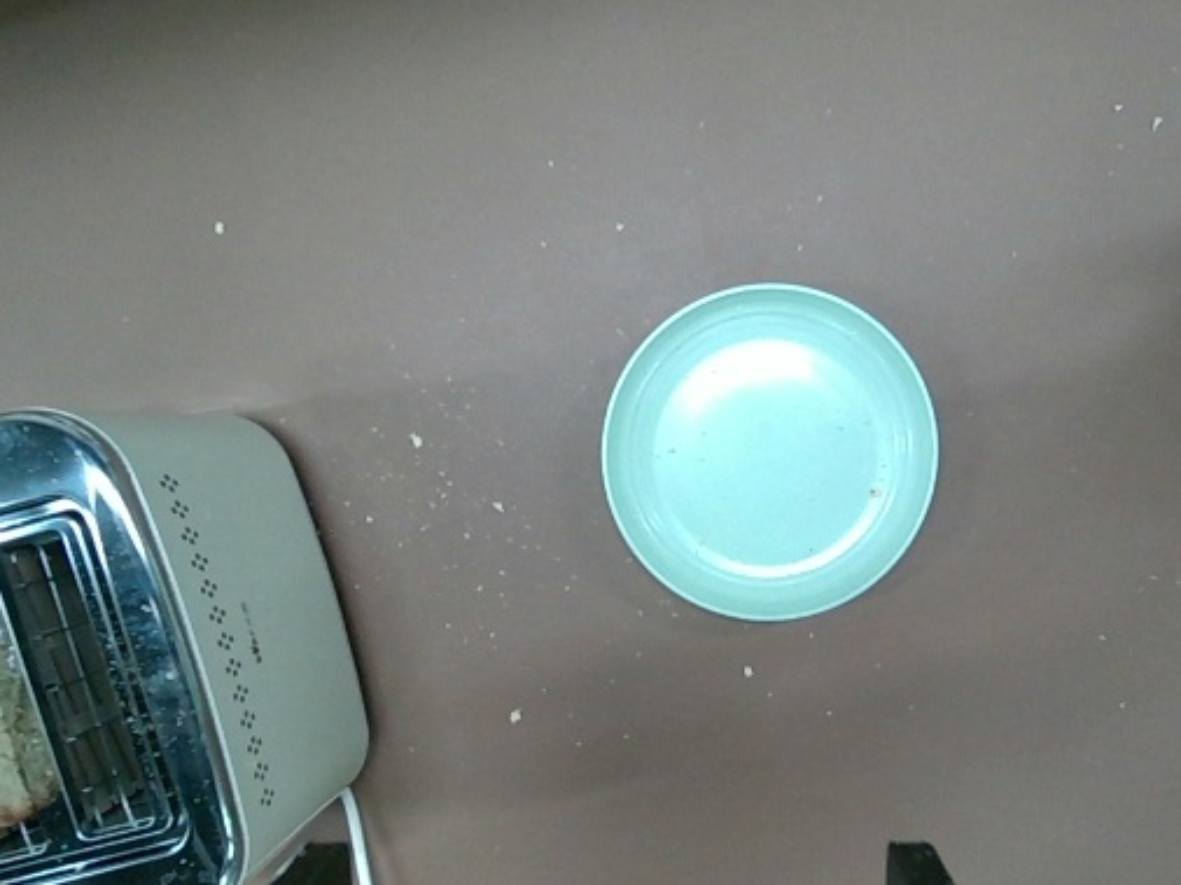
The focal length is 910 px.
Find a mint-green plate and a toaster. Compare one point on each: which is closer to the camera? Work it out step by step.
Mint-green plate: at (769, 461), depth: about 55.4 cm
Toaster: at (145, 556), depth: about 39.3 cm
Depths: 39.3 < 55.4
Answer: toaster
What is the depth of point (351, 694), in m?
0.552
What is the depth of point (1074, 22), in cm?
53.0
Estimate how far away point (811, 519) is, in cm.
55.7
